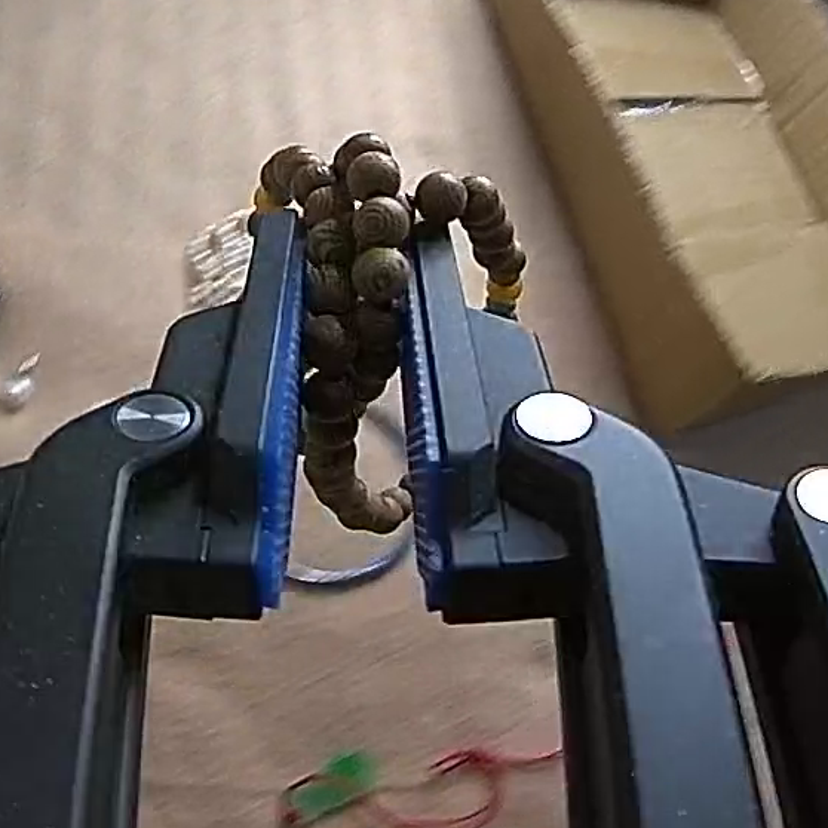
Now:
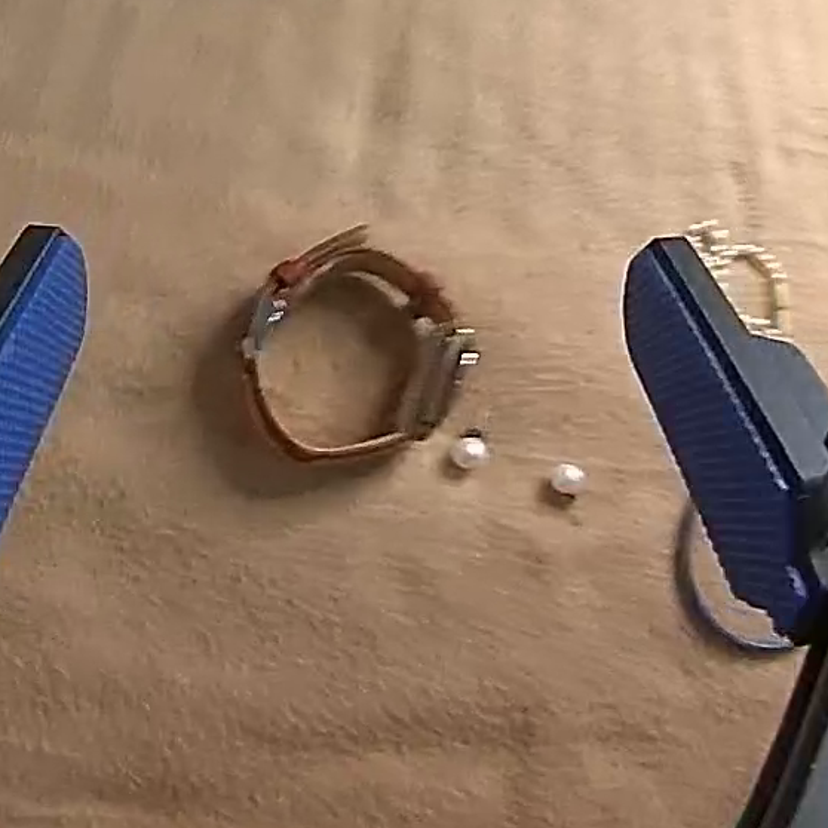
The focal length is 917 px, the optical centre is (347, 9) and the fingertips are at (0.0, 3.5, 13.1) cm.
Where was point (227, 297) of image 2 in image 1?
out of view
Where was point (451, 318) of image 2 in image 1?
out of view
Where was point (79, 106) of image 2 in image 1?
out of view
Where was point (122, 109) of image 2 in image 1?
out of view
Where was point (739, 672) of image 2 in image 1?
[304, 605]
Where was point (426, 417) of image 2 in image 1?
out of view
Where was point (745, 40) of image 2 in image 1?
[300, 65]
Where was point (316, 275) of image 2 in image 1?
out of view
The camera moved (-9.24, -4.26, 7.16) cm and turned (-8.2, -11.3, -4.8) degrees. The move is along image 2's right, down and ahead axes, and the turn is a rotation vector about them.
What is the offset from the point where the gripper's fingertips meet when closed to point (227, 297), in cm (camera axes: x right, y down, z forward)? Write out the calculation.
In image 1: out of view, so can't triangulate
Depth ≈ 23.6 cm
Right of the camera ≈ -3.2 cm
Down from the camera ≈ 7.7 cm
Offset = (right, down, depth) − fingertips = (-3.2, 7.7, 23.6) − (0.0, 3.5, 13.1) = (-3.2, 4.2, 10.5) cm
Between the fingers? no
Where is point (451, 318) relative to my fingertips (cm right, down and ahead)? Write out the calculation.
In image 1: out of view, so can't triangulate
Depth ≈ 22.7 cm
Right of the camera ≈ 2.7 cm
Down from the camera ≈ 8.0 cm
Offset = (right, down, depth) − fingertips = (2.7, 8.0, 22.7) − (0.0, 3.5, 13.1) = (2.7, 4.5, 9.6) cm
Between the fingers? no
